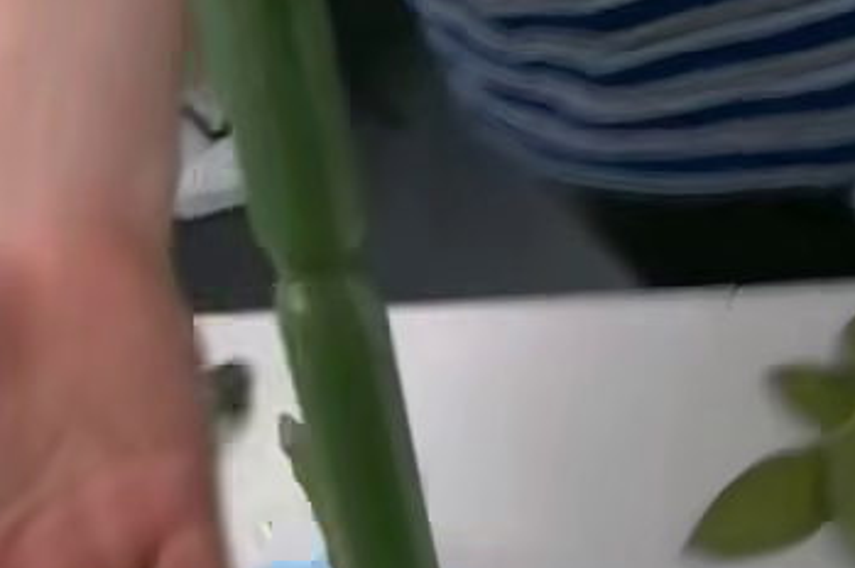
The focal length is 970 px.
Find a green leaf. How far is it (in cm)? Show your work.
Position in the image: (780, 498)
Opposite edges: (700, 521), (823, 490)
Size in pixels = sqrt((823 - 700)^2 + (521 - 490)^2) = 127 px
Real size ≈ 5.7 cm
Depth = focal length * real size / size in pixels = 970 * 5.7 / 127 = 43.5 cm
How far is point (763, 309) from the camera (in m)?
0.50
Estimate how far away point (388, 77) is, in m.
2.47
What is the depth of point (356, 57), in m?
2.65
